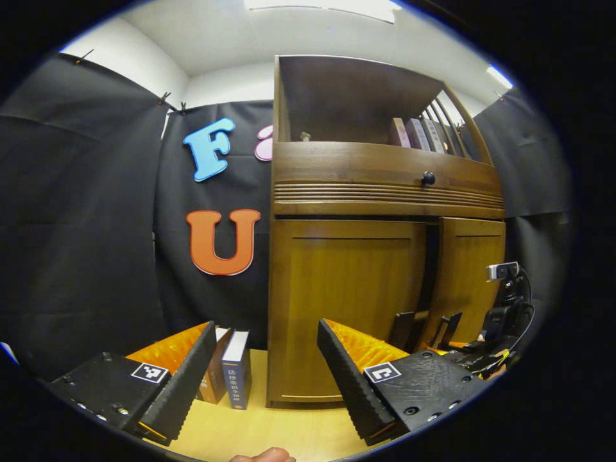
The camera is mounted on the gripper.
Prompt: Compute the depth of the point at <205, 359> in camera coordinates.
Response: 0.095 meters

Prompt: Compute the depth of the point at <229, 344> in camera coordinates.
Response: 0.370 meters

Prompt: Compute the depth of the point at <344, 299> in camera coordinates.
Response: 0.319 meters

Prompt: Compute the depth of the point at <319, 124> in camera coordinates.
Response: 0.721 meters

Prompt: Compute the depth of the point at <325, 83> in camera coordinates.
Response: 0.497 meters

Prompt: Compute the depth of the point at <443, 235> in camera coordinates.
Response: 0.307 meters

